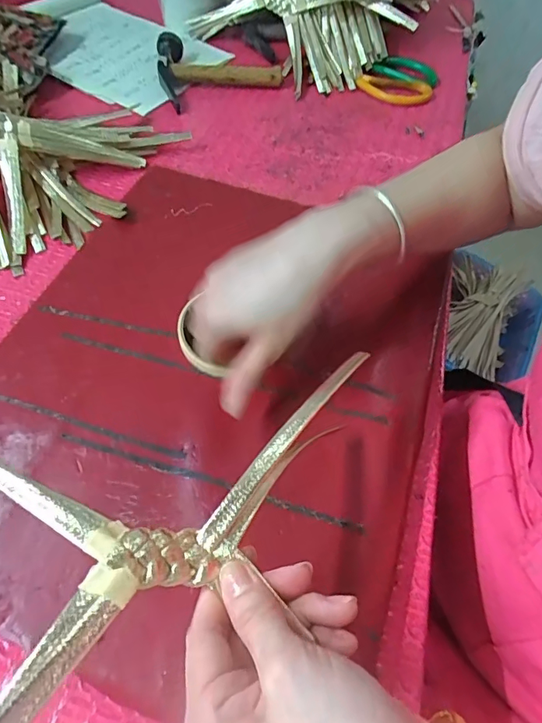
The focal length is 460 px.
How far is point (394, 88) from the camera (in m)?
0.575
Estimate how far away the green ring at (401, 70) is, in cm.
60.1
